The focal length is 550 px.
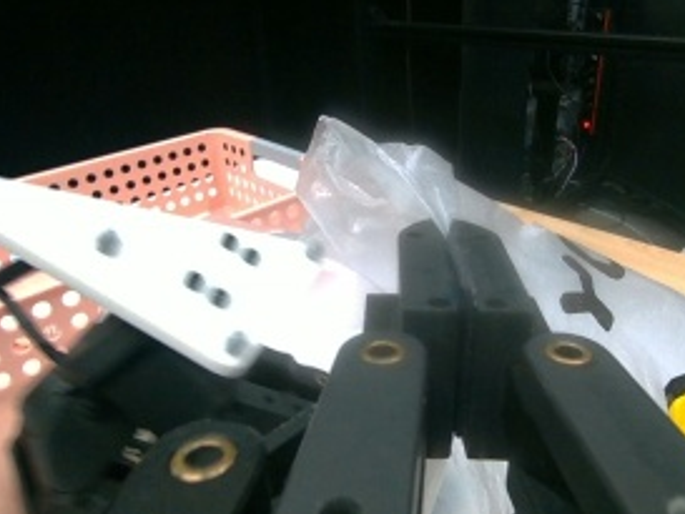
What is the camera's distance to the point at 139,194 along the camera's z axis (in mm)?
528

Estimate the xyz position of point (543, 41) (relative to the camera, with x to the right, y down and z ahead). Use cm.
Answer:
(38.8, -41.8, 101.2)

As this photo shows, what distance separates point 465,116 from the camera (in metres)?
1.610

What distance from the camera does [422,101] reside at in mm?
1543

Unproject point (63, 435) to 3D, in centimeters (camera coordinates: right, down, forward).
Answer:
(-7.0, 4.5, 14.7)

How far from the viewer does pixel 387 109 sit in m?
1.509

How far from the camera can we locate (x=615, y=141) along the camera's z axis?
1809 millimetres

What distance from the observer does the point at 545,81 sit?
1.793 meters

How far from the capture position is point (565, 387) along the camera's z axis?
2.37 inches

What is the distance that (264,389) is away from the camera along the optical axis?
0.195m

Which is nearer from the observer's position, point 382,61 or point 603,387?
point 603,387

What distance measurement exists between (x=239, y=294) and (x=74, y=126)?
1.124 meters

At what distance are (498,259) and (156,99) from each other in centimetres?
125.8

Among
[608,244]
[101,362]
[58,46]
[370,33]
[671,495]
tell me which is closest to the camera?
[671,495]

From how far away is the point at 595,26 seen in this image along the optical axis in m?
1.762

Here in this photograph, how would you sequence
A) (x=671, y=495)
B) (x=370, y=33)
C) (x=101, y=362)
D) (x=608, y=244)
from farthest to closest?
(x=370, y=33) → (x=608, y=244) → (x=101, y=362) → (x=671, y=495)

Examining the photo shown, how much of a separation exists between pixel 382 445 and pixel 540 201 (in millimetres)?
2028

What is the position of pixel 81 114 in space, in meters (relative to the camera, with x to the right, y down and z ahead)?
(-0.504, -0.280, 1.115)

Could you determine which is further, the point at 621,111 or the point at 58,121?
the point at 621,111

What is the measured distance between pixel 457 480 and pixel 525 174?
5.714ft

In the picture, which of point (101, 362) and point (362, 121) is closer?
point (101, 362)

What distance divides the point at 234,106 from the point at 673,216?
1.387 meters

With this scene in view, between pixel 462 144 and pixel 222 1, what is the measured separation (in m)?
0.787
